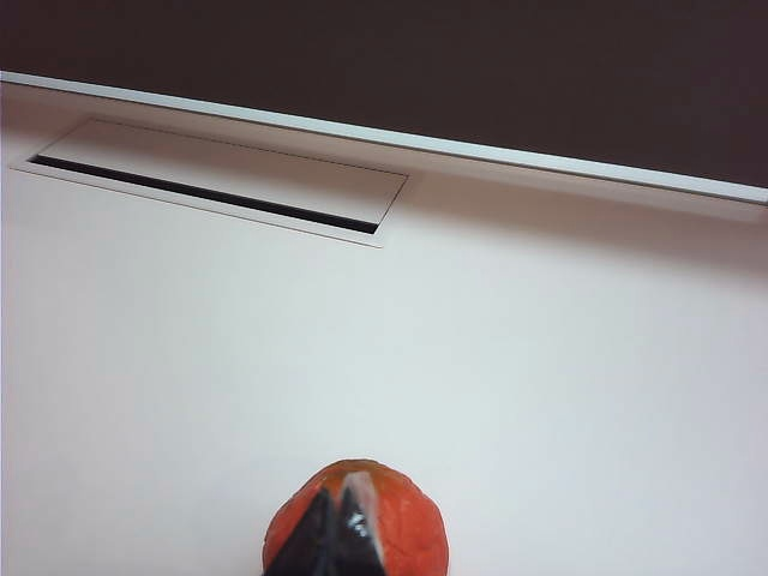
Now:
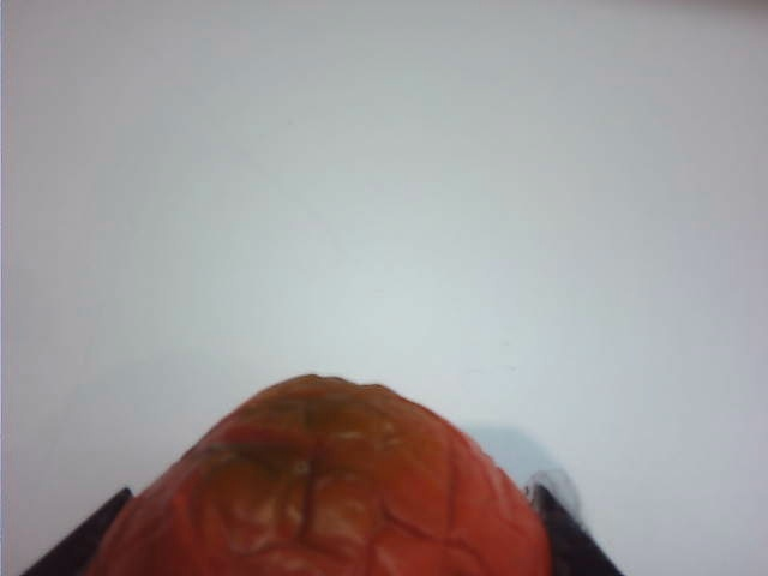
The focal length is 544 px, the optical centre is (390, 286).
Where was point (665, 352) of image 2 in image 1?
[528, 458]
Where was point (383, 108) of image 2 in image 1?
[384, 319]
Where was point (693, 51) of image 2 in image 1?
[560, 285]
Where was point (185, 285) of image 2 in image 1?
[277, 421]
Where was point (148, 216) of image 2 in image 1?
[255, 382]
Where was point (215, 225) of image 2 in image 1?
[292, 387]
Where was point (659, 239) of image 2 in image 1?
[531, 397]
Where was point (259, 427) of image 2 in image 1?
[339, 472]
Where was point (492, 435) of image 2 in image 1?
[437, 500]
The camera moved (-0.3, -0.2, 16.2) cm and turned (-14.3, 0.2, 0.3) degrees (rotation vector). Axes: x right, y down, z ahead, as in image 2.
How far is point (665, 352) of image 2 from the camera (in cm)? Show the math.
In image 1: (528, 458)
Lens distortion: small
Corrected for the turn = (528, 458) rotated by (14.3, -0.2, -0.3) degrees = (520, 316)
Shift in x = 520 − 665 = -145 px
Pixels from centre = 520 − 390 = 130 px
Depth = (focal length × move right − pixels from centre × move ahead) / shift = (544 × (-0.3) − 130 × 16.2) / (-145) = (-163.2 − 2106) / (-145) = -2269.2 / (-145) = 15.6 cm
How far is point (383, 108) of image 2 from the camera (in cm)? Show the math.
In image 1: (384, 319)
Lens distortion: small
Corrected for the turn = (384, 319) rotated by (14.3, -0.2, -0.3) degrees = (382, 182)
Shift in y = 182 − 108 = 74 px
Pixels from centre = 182 − 286 = -104 px
Depth = (focal length × move down − pixels from centre × move ahead) / shift = (544 × (-0.2) − (-104) × 16.2) / 74 = (-108.8 − (-1684.8)) / 74 = 1576 / 74 = 21.3 cm
